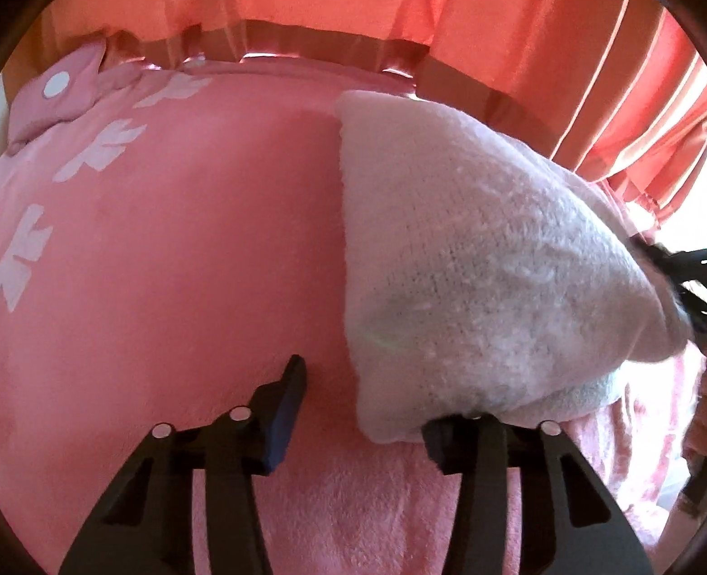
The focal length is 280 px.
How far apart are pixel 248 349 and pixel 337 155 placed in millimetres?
172

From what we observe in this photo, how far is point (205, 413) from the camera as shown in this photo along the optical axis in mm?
109

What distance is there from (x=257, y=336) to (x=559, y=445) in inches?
5.43

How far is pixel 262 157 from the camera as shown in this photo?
0.657 feet

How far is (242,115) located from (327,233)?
181 mm

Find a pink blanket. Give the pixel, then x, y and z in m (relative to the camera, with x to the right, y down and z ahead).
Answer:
[183,265], at (-0.100, -0.013, 0.142)

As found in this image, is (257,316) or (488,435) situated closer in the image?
(488,435)

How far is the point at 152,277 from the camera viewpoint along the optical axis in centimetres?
13.4

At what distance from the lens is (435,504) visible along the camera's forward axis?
108 mm

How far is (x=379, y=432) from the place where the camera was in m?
0.10

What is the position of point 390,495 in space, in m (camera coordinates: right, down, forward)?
(0.018, 0.101, 0.107)

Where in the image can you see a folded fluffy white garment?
(482, 274)

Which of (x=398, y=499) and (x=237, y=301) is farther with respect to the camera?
(x=237, y=301)

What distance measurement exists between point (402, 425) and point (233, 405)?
7.8 cm

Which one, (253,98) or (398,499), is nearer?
(398,499)

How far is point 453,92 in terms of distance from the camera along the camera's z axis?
1.049 feet

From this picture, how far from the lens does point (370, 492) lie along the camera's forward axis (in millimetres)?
107

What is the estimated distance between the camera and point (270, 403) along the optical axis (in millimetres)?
87

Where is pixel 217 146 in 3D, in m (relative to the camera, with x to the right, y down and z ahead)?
(-0.118, -0.123, 0.199)
